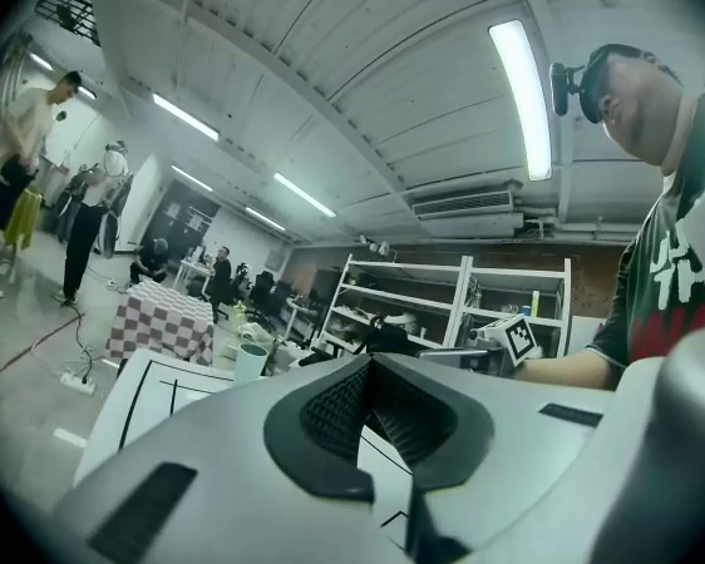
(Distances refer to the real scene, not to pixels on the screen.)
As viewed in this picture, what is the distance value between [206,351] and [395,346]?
5.739 feet

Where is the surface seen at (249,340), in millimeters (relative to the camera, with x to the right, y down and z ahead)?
(-1125, 644, 1921)

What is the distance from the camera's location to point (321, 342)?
2982 millimetres

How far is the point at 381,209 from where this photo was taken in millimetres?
3229

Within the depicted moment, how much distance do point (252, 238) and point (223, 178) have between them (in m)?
1.92

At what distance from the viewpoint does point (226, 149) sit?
8.349 feet

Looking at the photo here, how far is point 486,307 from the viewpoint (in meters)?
2.07

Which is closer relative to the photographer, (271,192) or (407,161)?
(407,161)

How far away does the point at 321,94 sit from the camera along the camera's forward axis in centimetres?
140.8

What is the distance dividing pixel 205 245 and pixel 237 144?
2644 millimetres

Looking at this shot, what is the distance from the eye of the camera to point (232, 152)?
2.62m

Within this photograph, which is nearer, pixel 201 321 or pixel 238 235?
pixel 201 321

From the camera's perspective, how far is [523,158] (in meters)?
1.21

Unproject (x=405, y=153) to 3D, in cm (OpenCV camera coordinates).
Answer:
(60.5, -149.5, 185.8)

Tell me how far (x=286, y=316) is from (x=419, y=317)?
3972 millimetres

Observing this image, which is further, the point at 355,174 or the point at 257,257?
the point at 257,257

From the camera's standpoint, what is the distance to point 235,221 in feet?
16.69

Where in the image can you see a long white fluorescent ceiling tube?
[522, 99]
